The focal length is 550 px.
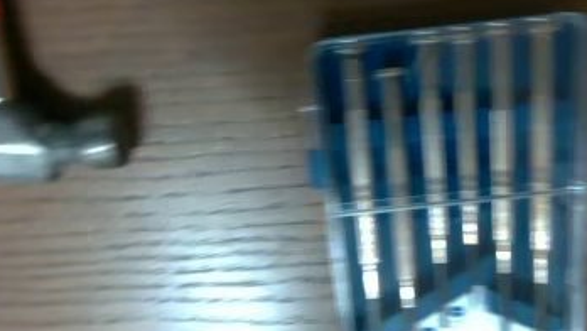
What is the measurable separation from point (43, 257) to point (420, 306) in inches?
4.69

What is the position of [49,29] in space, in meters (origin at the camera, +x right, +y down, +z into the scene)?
(-0.065, -0.036, 0.158)

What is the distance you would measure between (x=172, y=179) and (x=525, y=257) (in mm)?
108

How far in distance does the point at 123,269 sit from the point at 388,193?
87 mm

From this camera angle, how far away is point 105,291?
0.589 feet

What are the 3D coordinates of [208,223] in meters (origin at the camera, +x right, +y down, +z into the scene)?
(-0.025, 0.018, 0.169)

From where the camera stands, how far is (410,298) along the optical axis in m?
0.16

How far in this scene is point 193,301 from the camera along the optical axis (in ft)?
0.58

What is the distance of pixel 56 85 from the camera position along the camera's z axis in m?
0.16

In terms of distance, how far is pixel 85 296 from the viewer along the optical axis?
18.1cm

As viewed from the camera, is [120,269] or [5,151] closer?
[5,151]

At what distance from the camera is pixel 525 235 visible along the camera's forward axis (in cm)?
15.5

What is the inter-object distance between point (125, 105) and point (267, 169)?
0.04 meters

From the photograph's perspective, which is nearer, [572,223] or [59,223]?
[572,223]

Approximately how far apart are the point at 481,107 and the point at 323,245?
2.44 inches

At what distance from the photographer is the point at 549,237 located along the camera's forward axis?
15.5 cm

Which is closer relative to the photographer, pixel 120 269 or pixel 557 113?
pixel 557 113

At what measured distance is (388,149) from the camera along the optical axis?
0.15m

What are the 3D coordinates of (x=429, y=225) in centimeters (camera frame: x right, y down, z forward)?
(4.0, 1.8, 15.7)

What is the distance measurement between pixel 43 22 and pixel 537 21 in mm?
132

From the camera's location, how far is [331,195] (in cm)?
16.0
